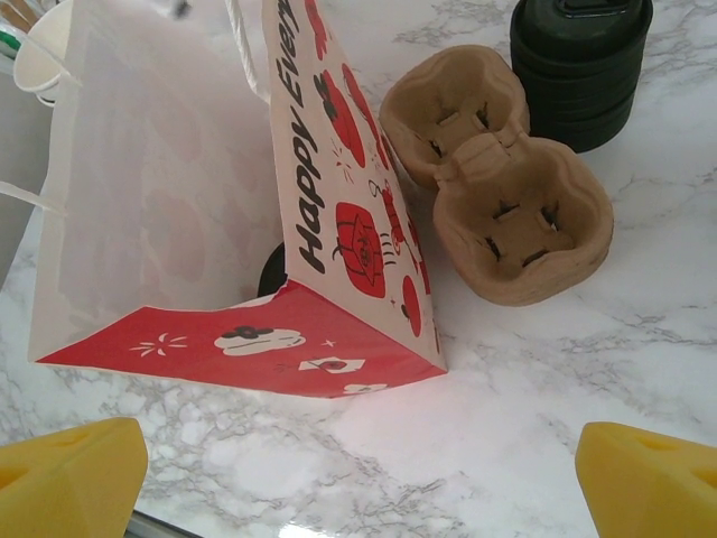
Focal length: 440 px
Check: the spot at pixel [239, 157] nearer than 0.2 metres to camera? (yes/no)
No

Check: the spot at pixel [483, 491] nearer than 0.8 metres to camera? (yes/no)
Yes

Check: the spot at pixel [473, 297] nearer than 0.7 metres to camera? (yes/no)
Yes

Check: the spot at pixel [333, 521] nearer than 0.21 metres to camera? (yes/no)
No

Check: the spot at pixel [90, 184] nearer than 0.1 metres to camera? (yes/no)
No

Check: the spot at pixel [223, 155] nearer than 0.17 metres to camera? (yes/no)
No

